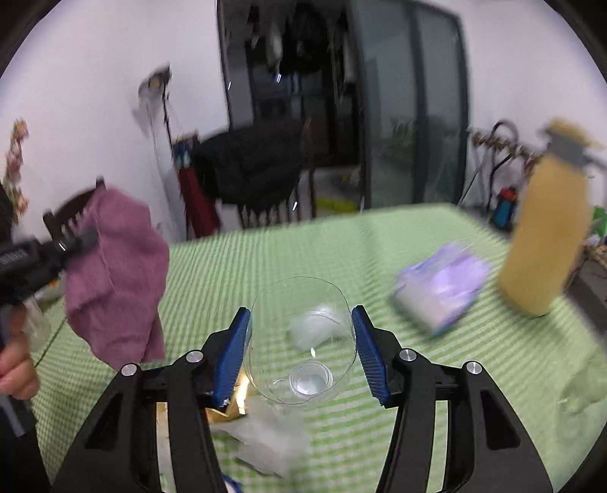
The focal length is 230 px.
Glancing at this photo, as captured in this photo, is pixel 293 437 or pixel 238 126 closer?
pixel 293 437

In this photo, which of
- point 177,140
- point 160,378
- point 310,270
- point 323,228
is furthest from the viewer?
point 177,140

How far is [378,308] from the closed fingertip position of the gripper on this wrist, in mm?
232

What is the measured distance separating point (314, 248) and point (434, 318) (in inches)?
11.05

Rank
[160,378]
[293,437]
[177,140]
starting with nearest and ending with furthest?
[160,378]
[293,437]
[177,140]

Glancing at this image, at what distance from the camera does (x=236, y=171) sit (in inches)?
34.01

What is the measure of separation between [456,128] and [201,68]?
2.411 metres

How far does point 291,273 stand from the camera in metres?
0.420

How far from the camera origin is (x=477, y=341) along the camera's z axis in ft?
0.791

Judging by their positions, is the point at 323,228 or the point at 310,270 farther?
the point at 323,228

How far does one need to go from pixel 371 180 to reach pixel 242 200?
1519mm

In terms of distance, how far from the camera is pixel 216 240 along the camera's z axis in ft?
1.817

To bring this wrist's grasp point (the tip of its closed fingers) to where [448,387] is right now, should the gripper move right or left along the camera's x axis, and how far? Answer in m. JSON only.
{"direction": "right", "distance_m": 0.050}

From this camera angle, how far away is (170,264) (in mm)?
484

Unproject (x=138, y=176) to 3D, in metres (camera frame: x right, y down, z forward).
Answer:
(-1.093, -0.507, 1.234)

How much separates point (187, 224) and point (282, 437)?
1757 millimetres

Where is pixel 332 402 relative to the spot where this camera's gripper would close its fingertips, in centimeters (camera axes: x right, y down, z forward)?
(3.3, 12.7, 8.8)

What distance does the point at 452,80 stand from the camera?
1474mm

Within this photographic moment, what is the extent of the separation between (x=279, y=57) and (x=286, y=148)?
7.298 ft

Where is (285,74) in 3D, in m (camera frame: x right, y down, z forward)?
(-0.221, -2.534, 2.637)

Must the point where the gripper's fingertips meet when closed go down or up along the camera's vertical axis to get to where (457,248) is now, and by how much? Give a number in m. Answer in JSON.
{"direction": "up", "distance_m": 0.043}

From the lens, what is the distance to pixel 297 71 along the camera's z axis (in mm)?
2588

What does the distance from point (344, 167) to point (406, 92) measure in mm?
1858

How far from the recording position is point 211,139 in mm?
848

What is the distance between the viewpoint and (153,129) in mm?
1247

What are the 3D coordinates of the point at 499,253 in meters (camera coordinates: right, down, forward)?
(0.451, 0.002, 0.392)

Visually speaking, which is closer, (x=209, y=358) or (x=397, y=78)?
(x=209, y=358)
